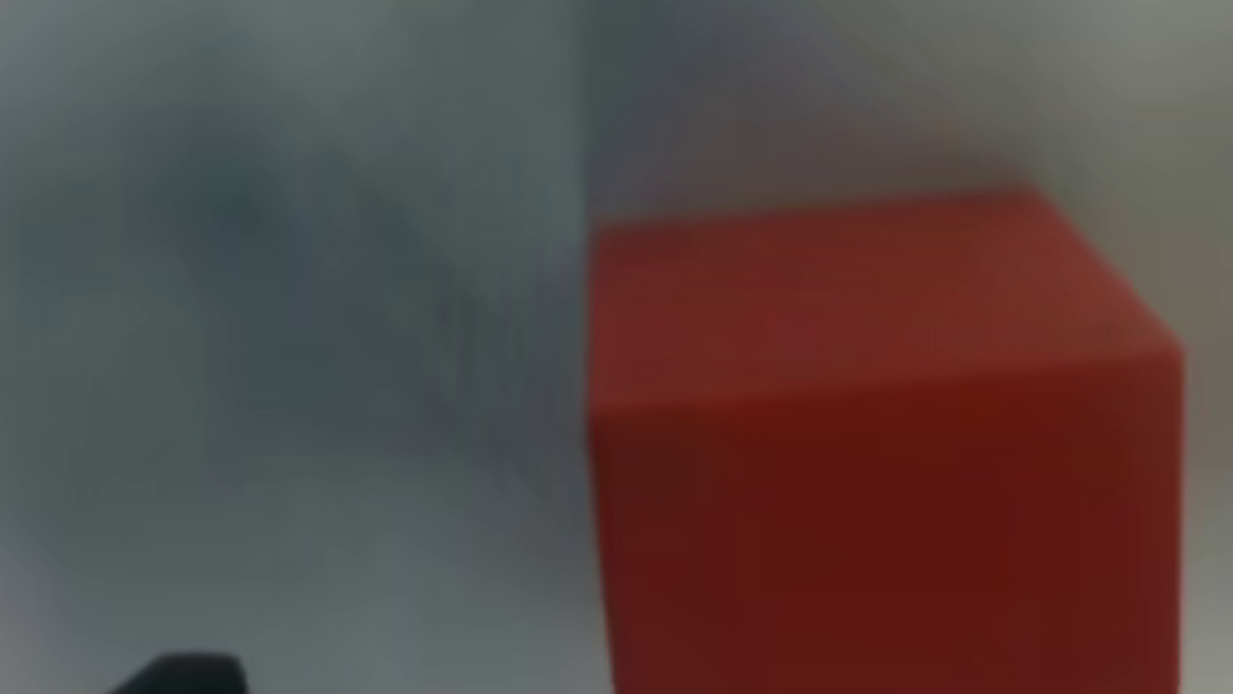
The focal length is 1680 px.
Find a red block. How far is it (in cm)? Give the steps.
Location: (887, 537)
Endpoints: (603, 569), (1180, 505)
Apparent size = sqrt((1180 - 603)**2 + (569 - 505)**2) = 581 px
Real size ~ 4.0 cm
Depth = focal length * real size / apparent size = 1680 * 4.0 / 581 = 11.6 cm
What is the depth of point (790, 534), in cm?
11.5
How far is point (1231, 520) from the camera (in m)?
0.16
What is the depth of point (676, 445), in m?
0.11
